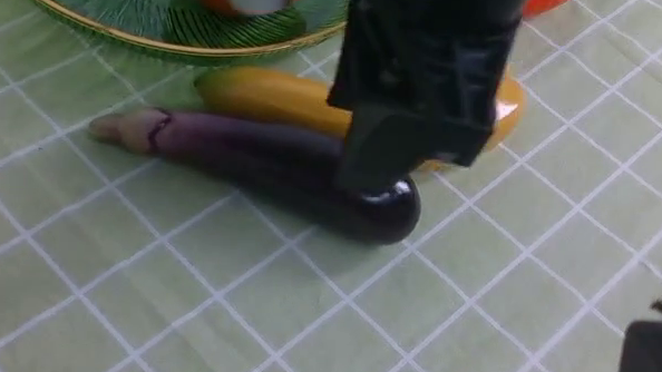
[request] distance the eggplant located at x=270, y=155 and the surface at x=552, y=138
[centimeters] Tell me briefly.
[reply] ~20.2 cm
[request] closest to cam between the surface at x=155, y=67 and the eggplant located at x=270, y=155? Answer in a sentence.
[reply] The eggplant located at x=270, y=155 is closest.
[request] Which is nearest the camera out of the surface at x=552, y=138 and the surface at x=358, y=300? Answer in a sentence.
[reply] The surface at x=358, y=300 is closer.
